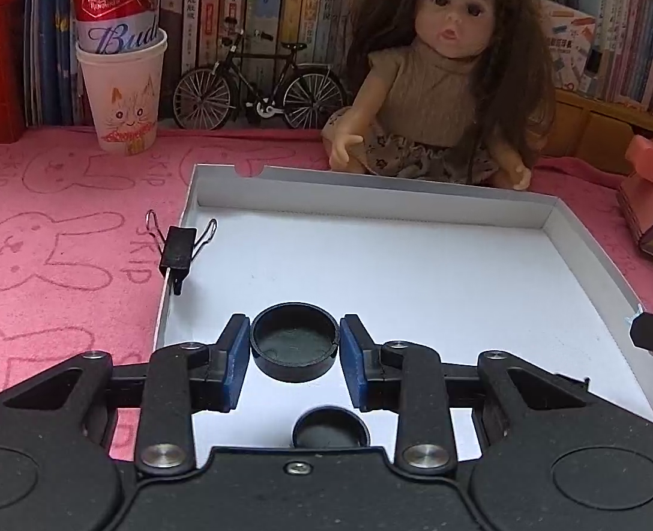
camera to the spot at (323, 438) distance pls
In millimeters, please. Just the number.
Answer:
189
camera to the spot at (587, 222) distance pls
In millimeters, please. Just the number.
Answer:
407
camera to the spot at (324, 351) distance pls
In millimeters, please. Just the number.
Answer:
162
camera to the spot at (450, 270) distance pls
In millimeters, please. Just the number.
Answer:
306
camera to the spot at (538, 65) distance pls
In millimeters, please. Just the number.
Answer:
319
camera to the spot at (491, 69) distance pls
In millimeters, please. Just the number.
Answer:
330
